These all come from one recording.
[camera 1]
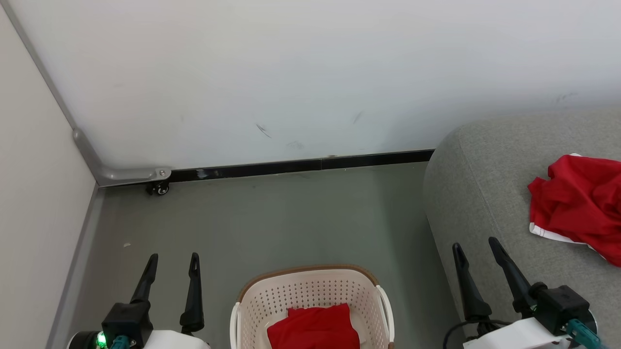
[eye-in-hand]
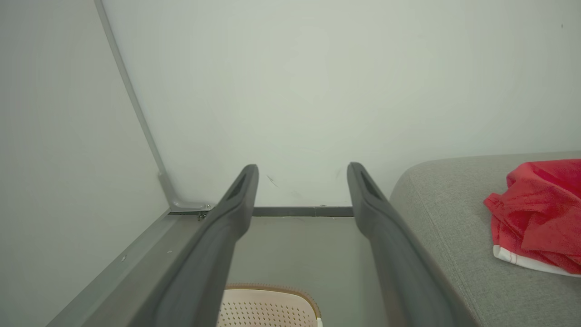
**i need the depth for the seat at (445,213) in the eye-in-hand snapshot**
Looking through the camera, the seat at (445,213) in the eye-in-hand snapshot is about 34.1 centimeters away.

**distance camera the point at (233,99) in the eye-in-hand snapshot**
The camera sees the point at (233,99) in the eye-in-hand snapshot at a depth of 77.6 centimeters.

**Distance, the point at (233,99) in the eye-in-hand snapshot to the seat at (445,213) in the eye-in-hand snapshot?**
A straight line from the point at (233,99) in the eye-in-hand snapshot to the seat at (445,213) in the eye-in-hand snapshot would be 68.1 centimeters long.

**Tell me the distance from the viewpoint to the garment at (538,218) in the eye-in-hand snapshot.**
The garment at (538,218) in the eye-in-hand snapshot sits 23.0 centimeters from the camera.

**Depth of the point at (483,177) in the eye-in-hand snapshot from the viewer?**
The point at (483,177) in the eye-in-hand snapshot lies at roughly 37.8 centimeters from the camera.

